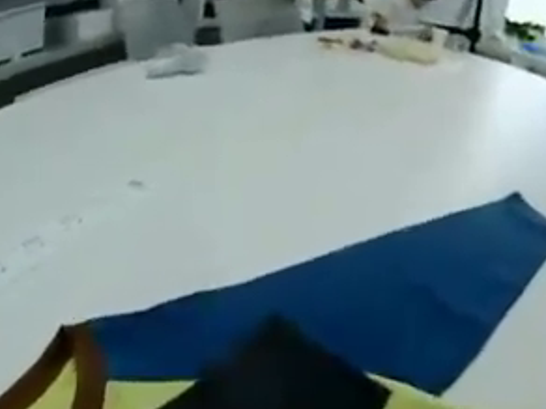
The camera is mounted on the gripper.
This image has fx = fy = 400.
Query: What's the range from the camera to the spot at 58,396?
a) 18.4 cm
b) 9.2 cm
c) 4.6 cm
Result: a) 18.4 cm
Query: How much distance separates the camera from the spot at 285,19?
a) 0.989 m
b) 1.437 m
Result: b) 1.437 m
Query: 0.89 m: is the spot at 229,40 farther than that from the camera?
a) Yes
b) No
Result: a) Yes
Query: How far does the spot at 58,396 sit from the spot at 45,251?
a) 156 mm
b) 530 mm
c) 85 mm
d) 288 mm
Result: a) 156 mm
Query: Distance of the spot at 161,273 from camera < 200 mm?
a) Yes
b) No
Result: b) No
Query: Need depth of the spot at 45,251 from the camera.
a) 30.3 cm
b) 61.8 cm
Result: a) 30.3 cm
